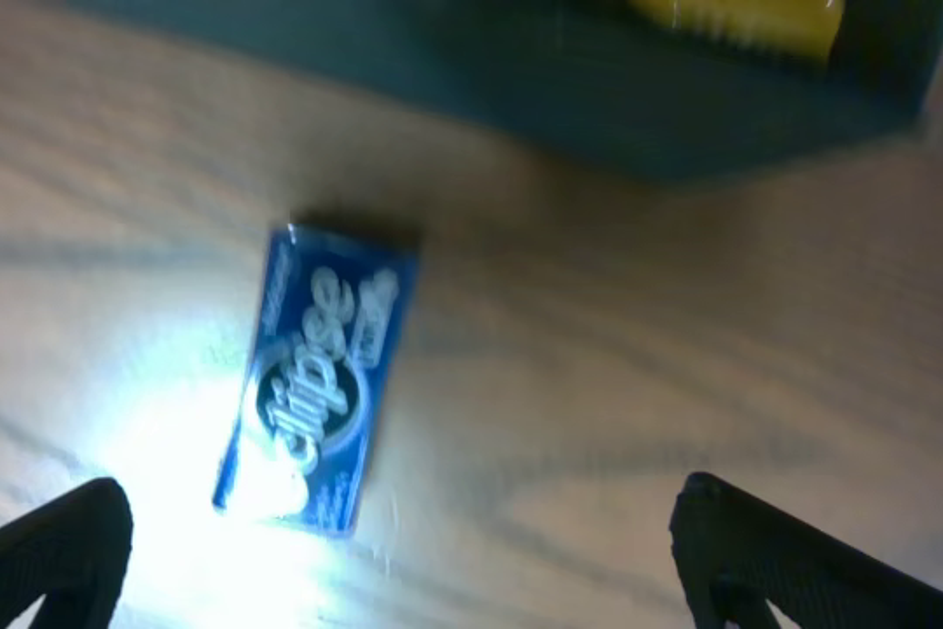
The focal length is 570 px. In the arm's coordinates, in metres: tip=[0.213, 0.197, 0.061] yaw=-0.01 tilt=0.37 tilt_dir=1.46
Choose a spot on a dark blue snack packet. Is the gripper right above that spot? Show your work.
Dark blue snack packet: at (337, 294)
Where the gripper would land: (387, 412)
Gap right in the picture ≈ -0.013 m
Gap up in the picture ≈ 0.036 m
Picture right, in the arm's axes = (cos(yaw), sin(yaw)) = (cos(-0.01), sin(-0.01)) = (1.000, -0.010)
Picture up, in the arm's axes = (-sin(yaw), cos(yaw)) = (0.010, 1.000)
Move = gap right × picture right + gap up × picture up = -0.013 × (1.000, -0.010) + 0.036 × (0.010, 1.000) = (-0.013, 0.036) m
New position = tip + move = (0.213, 0.197) + (-0.013, 0.036) = (0.200, 0.233) m
Distance to move = √((-0.013)² + 0.036²) = 0.038 m
Lined up (within 0.02 m)? 0.038 ≥ 0.02, so no
